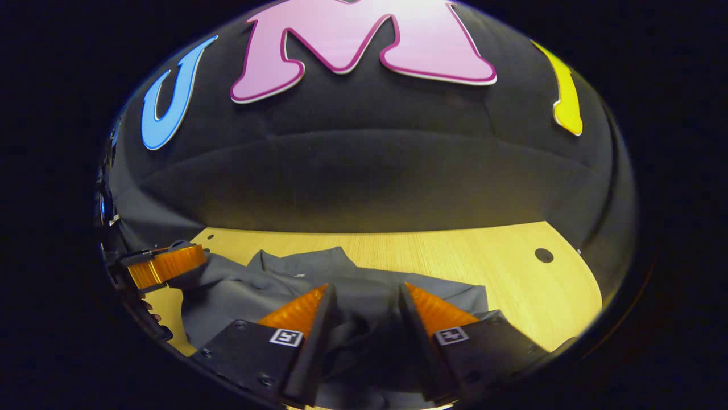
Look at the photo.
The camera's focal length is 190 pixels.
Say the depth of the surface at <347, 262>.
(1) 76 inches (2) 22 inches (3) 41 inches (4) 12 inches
(4)
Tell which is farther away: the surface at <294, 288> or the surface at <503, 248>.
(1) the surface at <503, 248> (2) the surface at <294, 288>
(1)
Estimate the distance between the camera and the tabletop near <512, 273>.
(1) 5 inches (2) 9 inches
(2)
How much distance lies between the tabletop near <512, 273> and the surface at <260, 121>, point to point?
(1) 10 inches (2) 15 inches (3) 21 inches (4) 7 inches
(3)
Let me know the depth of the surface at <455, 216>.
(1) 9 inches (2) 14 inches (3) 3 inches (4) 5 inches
(2)
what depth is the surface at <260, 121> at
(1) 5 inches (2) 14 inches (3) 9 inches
(3)
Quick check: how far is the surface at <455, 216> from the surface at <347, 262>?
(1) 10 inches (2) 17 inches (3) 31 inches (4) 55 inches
(1)
